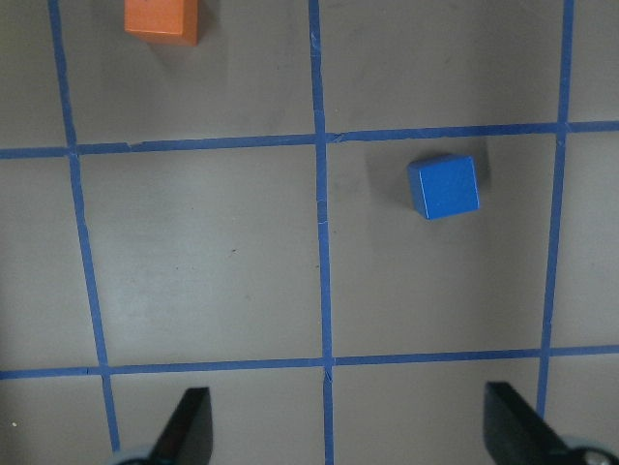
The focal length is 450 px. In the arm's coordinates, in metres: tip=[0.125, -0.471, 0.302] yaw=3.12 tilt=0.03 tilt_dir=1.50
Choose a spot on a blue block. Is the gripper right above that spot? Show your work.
Blue block: pixel (443, 183)
Where the gripper would land: (324, 245)
Offset right in the picture ≈ 0.107 m
Offset up in the picture ≈ 0.064 m
Picture right, in the arm's axes = (cos(yaw), sin(yaw)) = (cos(3.12), sin(3.12)) = (-1.000, 0.022)
Picture up, in the arm's axes = (-sin(yaw), cos(yaw)) = (-0.022, -1.000)
Move = offset right × picture right + offset up × picture up = 0.107 × (-1.000, 0.022) + 0.064 × (-0.022, -1.000) = (-0.108, -0.062) m
New position = tip + move = (0.125, -0.471) + (-0.108, -0.062) = (0.017, -0.533) m
Distance to move = √((-0.108)² + (-0.062)²) = 0.125 m
Lined up (within 0.02 m)? 0.125 ≥ 0.02, so no
